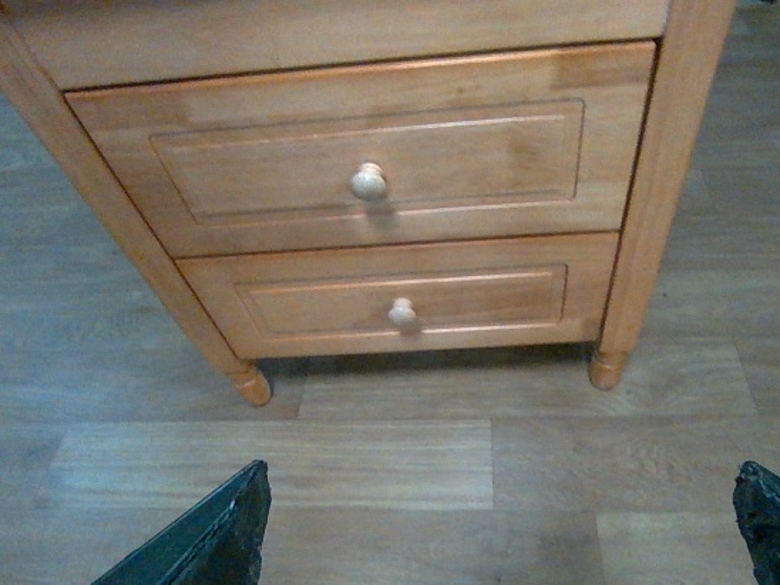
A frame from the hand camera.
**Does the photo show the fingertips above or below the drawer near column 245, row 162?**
In the photo, the fingertips are below the drawer near column 245, row 162.

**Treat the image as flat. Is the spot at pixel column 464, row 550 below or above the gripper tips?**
In the image, the spot at pixel column 464, row 550 is below the gripper tips.

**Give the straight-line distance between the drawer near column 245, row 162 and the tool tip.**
The gap is 363 millimetres.

